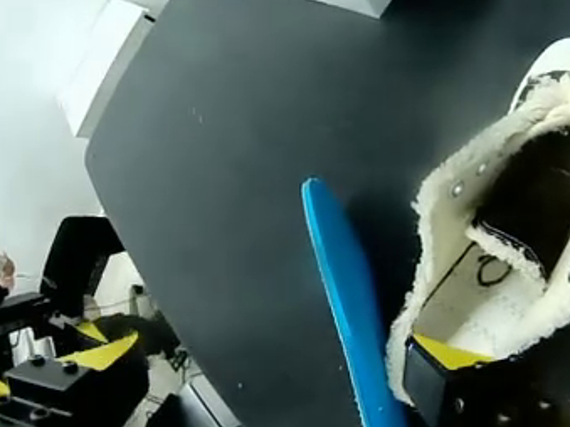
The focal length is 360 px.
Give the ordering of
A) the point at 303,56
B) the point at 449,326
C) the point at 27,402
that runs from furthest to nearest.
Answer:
the point at 303,56
the point at 449,326
the point at 27,402

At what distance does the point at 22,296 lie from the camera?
235 millimetres

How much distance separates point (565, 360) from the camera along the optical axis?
0.543ft

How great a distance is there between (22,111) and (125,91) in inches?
40.70

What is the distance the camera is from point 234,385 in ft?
1.023

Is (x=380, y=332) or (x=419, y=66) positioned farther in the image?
(x=419, y=66)

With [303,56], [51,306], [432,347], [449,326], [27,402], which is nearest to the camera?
[27,402]

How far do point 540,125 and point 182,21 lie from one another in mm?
492

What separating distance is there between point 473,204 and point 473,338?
96 mm

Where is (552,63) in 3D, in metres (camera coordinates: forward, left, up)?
(0.153, -0.161, 0.091)

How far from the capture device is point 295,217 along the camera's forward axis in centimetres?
30.1

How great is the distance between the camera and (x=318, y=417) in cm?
26.0

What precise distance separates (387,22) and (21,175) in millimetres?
1617

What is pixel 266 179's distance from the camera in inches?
12.77

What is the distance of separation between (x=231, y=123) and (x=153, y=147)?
139 millimetres

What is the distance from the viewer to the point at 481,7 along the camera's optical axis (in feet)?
0.746

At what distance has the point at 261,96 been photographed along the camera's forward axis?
1.127ft

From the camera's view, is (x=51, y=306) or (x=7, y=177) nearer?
(x=51, y=306)

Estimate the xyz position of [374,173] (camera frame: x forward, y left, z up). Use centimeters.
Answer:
(26.7, -6.9, 3.1)

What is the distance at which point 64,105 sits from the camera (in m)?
1.078

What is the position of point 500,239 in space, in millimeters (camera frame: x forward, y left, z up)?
(138, -97, -11)

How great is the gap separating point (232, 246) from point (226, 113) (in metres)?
0.144

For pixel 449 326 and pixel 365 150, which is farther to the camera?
pixel 365 150
